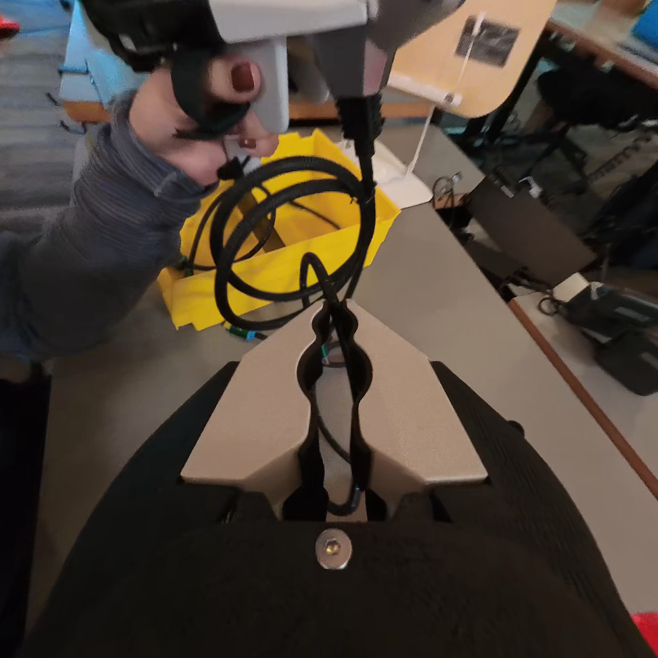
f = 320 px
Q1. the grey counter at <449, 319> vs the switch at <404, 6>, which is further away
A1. The grey counter.

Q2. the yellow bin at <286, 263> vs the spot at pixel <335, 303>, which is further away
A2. The yellow bin at <286, 263>.

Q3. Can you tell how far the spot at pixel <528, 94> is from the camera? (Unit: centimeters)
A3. 264.5 cm.

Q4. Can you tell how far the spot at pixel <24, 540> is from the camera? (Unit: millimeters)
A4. 291 mm.

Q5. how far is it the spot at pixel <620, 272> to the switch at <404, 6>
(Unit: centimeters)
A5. 221.7 cm.

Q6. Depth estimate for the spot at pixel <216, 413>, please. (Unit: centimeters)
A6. 8.0 cm.

